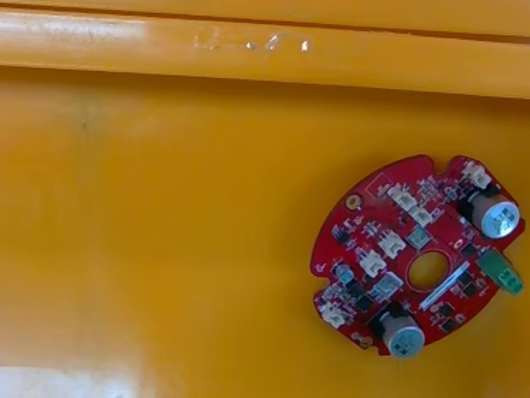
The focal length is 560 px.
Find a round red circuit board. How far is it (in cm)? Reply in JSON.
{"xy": [370, 248], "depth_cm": 22.7}
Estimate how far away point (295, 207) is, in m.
0.235
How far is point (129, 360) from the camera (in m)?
0.254
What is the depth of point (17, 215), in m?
0.230
